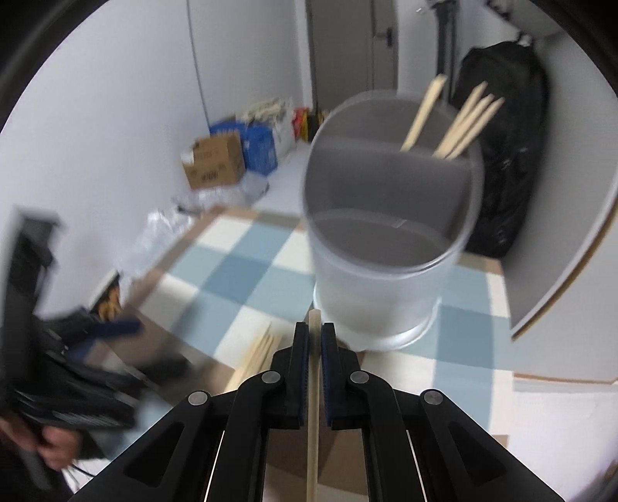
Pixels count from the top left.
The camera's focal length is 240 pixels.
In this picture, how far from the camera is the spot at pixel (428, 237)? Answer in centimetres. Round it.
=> 12 cm
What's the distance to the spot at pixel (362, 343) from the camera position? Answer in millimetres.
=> 184 mm
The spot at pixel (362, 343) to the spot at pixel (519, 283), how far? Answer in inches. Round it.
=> 13 in
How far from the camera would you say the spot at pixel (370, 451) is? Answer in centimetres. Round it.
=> 5 cm
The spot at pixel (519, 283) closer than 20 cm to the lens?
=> No
